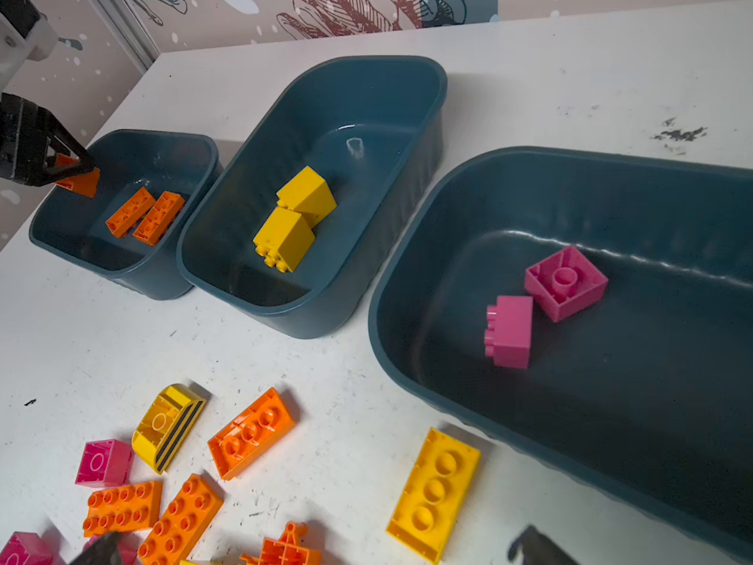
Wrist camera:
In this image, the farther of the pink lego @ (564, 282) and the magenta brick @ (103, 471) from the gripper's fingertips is the magenta brick.
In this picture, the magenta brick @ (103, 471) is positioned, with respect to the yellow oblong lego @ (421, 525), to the left.
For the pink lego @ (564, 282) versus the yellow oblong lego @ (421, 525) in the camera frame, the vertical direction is up.
